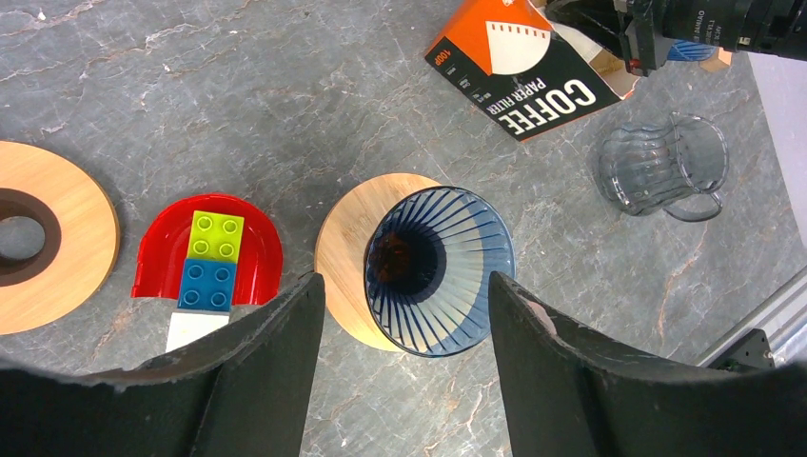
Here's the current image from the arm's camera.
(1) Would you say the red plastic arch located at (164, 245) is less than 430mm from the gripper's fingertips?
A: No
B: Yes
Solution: B
